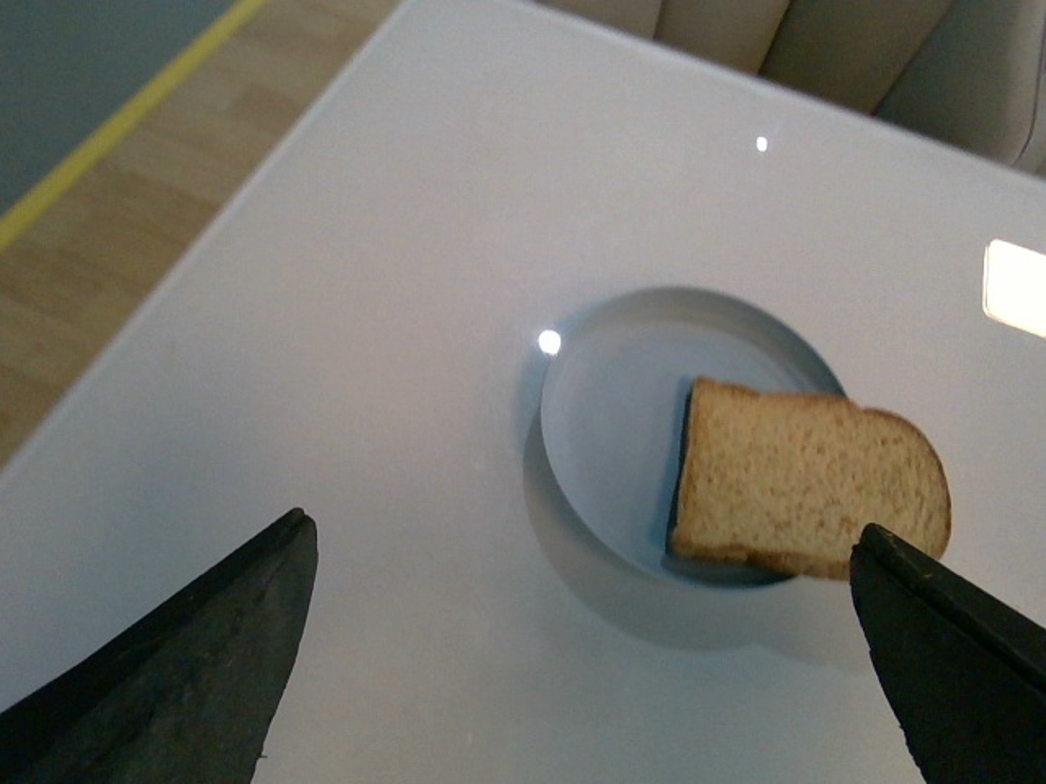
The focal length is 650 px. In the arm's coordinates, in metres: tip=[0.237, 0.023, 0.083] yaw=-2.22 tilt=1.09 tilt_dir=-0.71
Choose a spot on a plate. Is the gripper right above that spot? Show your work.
Plate: at (613, 417)
Going straight down, the gripper lands at: (462, 722)
Offset right in the image ≈ 0.082 m
Offset up in the image ≈ 0.173 m
Image right, in the arm's axes = (cos(yaw), sin(yaw)) = (cos(-2.22), sin(-2.22)) = (-0.605, -0.797)
Image up, in the arm's axes = (-sin(yaw), cos(yaw)) = (0.797, -0.605)
Move = offset right × image right + offset up × image up = 0.082 × (-0.605, -0.797) + 0.173 × (0.797, -0.605) = (0.088, -0.170) m
New position = tip + move = (0.237, 0.023) + (0.088, -0.170) = (0.325, -0.147) m
Length of the move = √(0.088² + (-0.170)²) = 0.191 m
Lined up (within 0.02 m)? 0.191 ≥ 0.02, so no
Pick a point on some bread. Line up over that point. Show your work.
Bread: at (801, 479)
Going straight down, the gripper lands at: (462, 722)
Offset right in the image ≈ 0.177 m
Offset up in the image ≈ 0.121 m
Image right, in the arm's axes = (cos(yaw), sin(yaw)) = (cos(-2.22), sin(-2.22)) = (-0.605, -0.797)
Image up, in the arm's axes = (-sin(yaw), cos(yaw)) = (0.797, -0.605)
Move = offset right × image right + offset up × image up = 0.177 × (-0.605, -0.797) + 0.121 × (0.797, -0.605) = (-0.011, -0.214) m
New position = tip + move = (0.237, 0.023) + (-0.011, -0.214) = (0.226, -0.191) m
Length of the move = √((-0.011)² + (-0.214)²) = 0.214 m
Lined up to begin with (within 0.02 m)? 0.214 ≥ 0.02, so no
